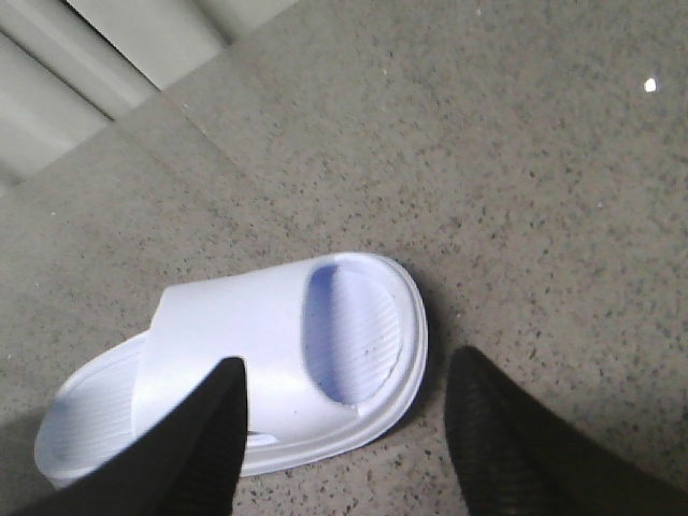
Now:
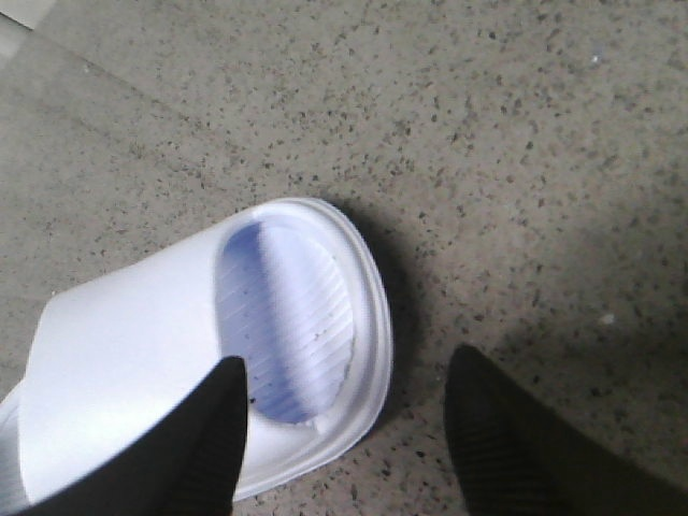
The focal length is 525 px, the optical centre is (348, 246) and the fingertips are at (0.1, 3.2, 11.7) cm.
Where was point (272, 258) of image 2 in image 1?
[340, 293]
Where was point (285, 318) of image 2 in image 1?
[342, 338]
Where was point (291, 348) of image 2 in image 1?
[343, 359]
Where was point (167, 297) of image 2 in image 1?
[264, 300]
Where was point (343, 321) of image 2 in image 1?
[391, 342]
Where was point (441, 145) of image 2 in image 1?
[482, 240]
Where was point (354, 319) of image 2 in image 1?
[401, 340]
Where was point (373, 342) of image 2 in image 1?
[413, 358]
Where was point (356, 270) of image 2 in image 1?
[409, 307]
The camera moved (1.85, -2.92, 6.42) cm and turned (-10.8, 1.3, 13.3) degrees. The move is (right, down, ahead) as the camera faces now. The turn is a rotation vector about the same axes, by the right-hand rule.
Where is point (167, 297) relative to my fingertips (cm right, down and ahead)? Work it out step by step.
In image 1: (264, 300)
Lens distortion: small
With the camera's turn undone = (264, 300) rotated by (10.8, -1.3, -13.3) degrees = (255, 221)
Disparity in x = 255 - 167 = 88 px
Pixels from centre = 255 - 348 = -93 px
Depth = (focal length * move right - pixels from centre * move ahead) / disparity = (525 * 1.85 - (-93) * 6.42) / 88 = (971.25 - (-597.06)) / 88 = 1568.31 / 88 = 17.8 cm
Right of the camera = (x - centre x) * depth / focal length = (167 - 348) * 17.8 / 525 = -6.1 cm
Down from the camera = (y - centre y) * depth / focal length = (297 - 246) * 17.8 / 525 = 1.7 cm
Offset = (right, down, depth) - fingertips = (-6.1, 1.7, 17.8) - (0.1, 3.2, 11.7) = (-6.2, -1.5, 6.1) cm
Between the fingers? no
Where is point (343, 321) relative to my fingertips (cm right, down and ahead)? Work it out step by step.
In image 1: (391, 342)
Lens distortion: small
With the camera's turn undone = (391, 342) rotated by (10.8, -1.3, -13.3) degrees = (388, 232)
Disparity in y = 232 - 321 = -89 px
Pixels from centre = 232 - 246 = -14 px
Depth = (focal length * move down - pixels from centre * move ahead) / disparity = (525 * (-2.92) - (-14) * 6.42) / (-89) = (-1533 - (-89.88)) / (-89) = -1443.12 / (-89) = 16.2 cm
Right of the camera = (x - centre x) * depth / focal length = (343 - 348) * 16.2 / 525 = -0.2 cm
Down from the camera = (y - centre y) * depth / focal length = (321 - 246) * 16.2 / 525 = 2.3 cm
Offset = (right, down, depth) - fingertips = (-0.2, 2.3, 16.2) - (0.1, 3.2, 11.7) = (-0.3, -0.9, 4.5) cm
Between the fingers? no
